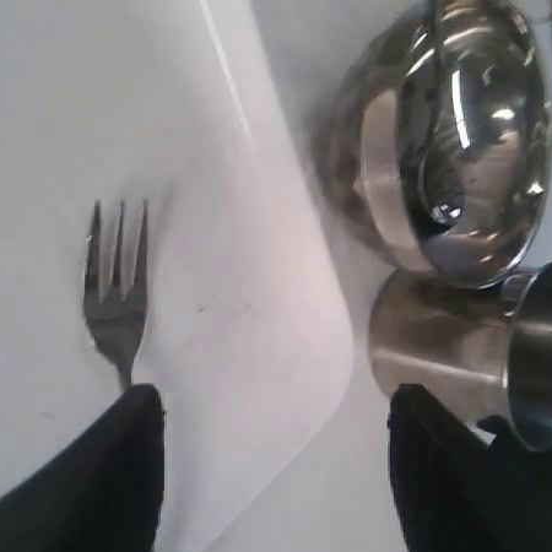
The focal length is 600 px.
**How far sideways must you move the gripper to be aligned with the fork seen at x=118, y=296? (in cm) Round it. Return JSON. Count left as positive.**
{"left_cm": 5}

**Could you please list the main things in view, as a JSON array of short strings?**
["fork", "shiny metal bowl", "metal cup", "white surface with a rounded corner", "black gripper fingers"]

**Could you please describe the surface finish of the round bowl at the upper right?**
Shiny, reflective metal

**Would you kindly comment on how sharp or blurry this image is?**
The image is somewhat soft and blurry, with little fine detail.

